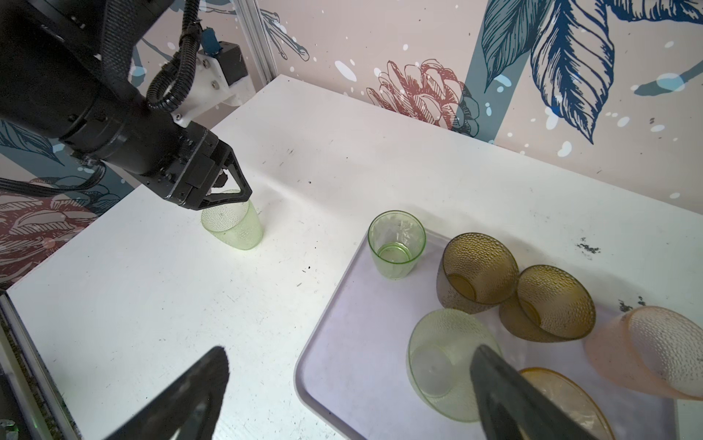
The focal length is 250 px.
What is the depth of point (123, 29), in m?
0.15
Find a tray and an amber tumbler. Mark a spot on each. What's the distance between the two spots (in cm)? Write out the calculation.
Tray: at (352, 385), depth: about 30.3 cm
Amber tumbler: at (547, 312), depth: about 30.7 cm
Gap across the image: about 25.6 cm
Depth gap = 30.7 - 30.3 = 0.4 cm
Straight-line distance = sqrt(gap across the image^2 + depth gap^2) = sqrt(25.6^2 + 0.4^2) = 25.6 cm
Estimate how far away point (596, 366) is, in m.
0.28
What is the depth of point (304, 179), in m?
0.49
